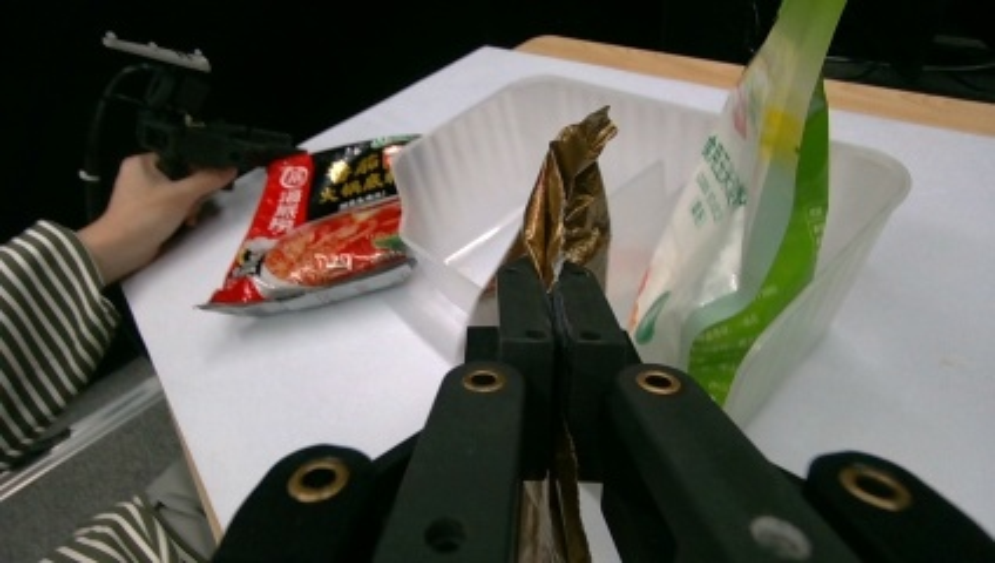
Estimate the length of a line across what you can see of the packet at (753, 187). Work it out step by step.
Actual size ≈ 6.0 cm
Endpoints: (699, 160), (825, 223)
Apparent size = √((825 − 699)² + (223 − 160)²) = 141 px
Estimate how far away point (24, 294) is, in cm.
38.1
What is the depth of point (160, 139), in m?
0.43
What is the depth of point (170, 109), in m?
0.43
